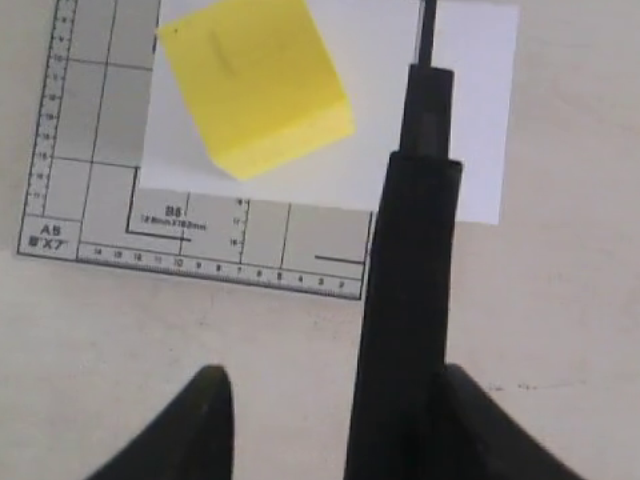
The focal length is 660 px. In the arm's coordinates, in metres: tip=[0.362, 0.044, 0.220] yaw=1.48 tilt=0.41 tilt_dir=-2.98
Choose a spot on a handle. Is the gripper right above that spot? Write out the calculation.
Handle: pixel (396, 344)
Spot straight below the gripper: (335, 401)
Error right in the image: about 0.011 m
Error up in the image: about 0.011 m
Image right, in the arm's axes = (cos(yaw), sin(yaw)) = (cos(1.48), sin(1.48)) = (0.091, 0.996)
Image up, in the arm's axes = (-sin(yaw), cos(yaw)) = (-0.996, 0.091)
Move = error right * image right + error up * image up = 0.011 * (0.091, 0.996) + 0.011 * (-0.996, 0.091) = (-0.010, 0.012) m
Target = tip + move = (0.362, 0.044) + (-0.010, 0.012) = (0.352, 0.056) m
Distance to move = sqrt((-0.010)^2 + 0.012^2) = 0.016 m
Lined up (within 0.02 m)? 0.016 < 0.02, so yes
